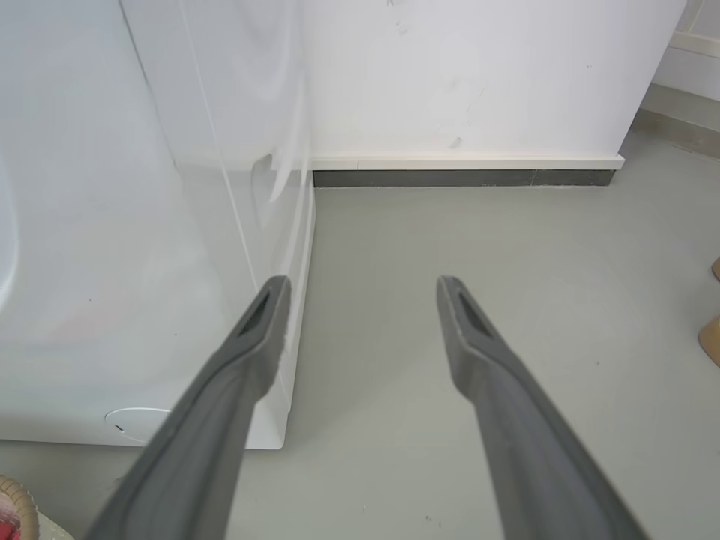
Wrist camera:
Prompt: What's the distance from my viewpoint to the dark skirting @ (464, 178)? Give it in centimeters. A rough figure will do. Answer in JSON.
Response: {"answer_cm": 84}

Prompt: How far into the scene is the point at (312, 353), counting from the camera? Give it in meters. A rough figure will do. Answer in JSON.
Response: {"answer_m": 0.55}

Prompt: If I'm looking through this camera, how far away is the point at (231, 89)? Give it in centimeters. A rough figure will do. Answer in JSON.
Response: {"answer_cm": 25}

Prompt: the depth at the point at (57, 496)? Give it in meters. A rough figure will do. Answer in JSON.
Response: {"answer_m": 0.41}

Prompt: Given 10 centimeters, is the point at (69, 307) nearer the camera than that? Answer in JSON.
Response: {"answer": false}

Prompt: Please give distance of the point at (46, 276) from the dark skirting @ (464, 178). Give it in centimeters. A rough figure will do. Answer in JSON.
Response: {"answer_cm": 79}

